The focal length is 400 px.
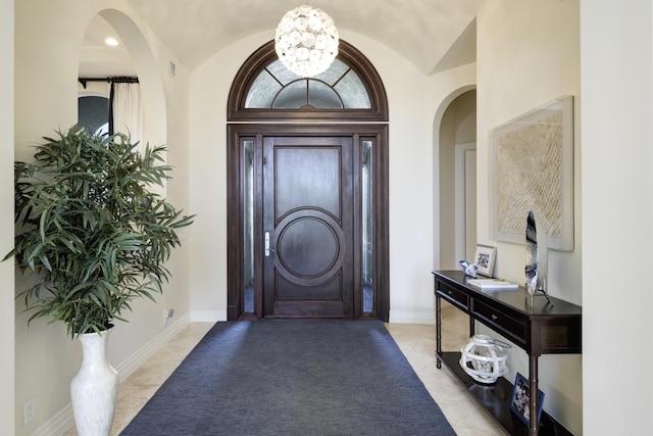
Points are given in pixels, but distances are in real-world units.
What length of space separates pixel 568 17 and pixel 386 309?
3.40 m

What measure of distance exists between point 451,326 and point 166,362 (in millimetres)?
2965

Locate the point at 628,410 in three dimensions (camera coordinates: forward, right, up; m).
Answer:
(1.31, 0.99, -0.63)

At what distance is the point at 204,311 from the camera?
4.69 m

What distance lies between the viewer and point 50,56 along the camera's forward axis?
223cm

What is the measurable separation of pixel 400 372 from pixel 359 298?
5.35 ft

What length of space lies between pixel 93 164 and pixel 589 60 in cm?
223

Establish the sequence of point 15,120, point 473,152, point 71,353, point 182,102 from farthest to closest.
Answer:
point 473,152
point 182,102
point 71,353
point 15,120

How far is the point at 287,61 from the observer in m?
3.24

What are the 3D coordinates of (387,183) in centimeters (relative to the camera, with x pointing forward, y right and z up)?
(468, 71, 41)

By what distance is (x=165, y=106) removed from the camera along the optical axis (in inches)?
152

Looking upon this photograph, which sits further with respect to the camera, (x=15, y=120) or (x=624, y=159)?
(x=15, y=120)

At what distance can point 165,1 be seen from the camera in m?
3.33

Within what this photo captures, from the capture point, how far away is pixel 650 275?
1230 millimetres

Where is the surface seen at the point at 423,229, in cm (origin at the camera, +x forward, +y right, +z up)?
(466, 113, -13)

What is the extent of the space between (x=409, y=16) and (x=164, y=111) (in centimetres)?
253

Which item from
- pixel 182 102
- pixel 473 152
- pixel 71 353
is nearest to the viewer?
pixel 71 353

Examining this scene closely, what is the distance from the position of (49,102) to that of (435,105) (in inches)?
146

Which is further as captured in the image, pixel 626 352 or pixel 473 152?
pixel 473 152

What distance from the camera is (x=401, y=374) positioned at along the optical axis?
3.12 metres

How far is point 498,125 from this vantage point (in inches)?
114

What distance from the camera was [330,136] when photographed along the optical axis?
4.73 metres

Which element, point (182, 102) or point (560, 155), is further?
point (182, 102)
